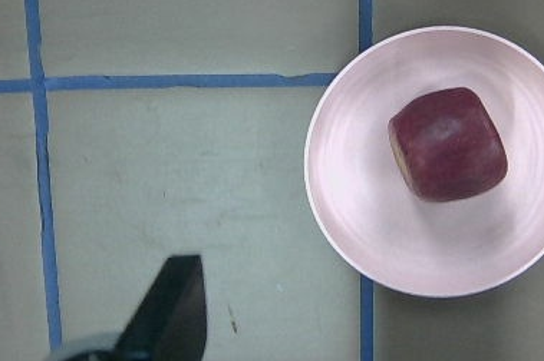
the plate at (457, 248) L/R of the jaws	right
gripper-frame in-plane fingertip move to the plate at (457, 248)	right: 5.7 cm; down: 13.6 cm
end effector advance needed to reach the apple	25.6 cm
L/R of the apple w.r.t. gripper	right
